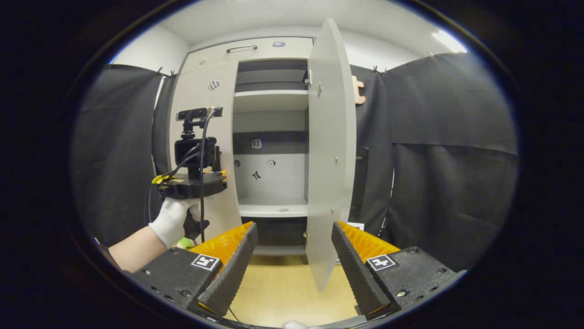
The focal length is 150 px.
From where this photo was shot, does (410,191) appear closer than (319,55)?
No

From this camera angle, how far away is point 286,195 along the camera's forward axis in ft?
2.685

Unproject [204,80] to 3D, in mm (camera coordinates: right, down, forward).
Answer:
(-299, -328, 370)

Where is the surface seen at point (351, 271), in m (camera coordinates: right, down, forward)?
(0.041, 0.084, 0.073)

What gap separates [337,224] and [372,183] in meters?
1.027

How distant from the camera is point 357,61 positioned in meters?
0.894

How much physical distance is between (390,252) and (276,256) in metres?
0.735

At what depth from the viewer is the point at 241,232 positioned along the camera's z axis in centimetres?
12.4

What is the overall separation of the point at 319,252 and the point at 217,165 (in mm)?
384

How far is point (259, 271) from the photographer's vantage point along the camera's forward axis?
20.49 inches

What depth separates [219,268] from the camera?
0.201ft

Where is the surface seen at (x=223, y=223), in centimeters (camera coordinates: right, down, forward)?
(-24.5, 23.4, 45.5)

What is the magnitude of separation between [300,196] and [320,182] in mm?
506

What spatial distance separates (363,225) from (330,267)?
0.554 metres

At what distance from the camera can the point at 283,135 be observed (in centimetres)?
74.8

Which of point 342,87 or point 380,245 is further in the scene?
point 342,87

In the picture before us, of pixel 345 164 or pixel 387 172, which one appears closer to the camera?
pixel 345 164

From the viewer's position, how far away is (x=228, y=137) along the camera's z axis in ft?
1.346

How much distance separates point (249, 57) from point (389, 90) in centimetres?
110.6

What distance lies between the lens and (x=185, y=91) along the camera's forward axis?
0.365m

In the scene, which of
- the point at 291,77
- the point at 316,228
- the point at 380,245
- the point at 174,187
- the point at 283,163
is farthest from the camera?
the point at 283,163

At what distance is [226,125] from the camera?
405 mm

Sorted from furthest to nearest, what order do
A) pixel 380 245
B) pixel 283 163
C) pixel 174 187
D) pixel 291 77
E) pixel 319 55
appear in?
pixel 283 163 > pixel 291 77 > pixel 319 55 > pixel 174 187 > pixel 380 245
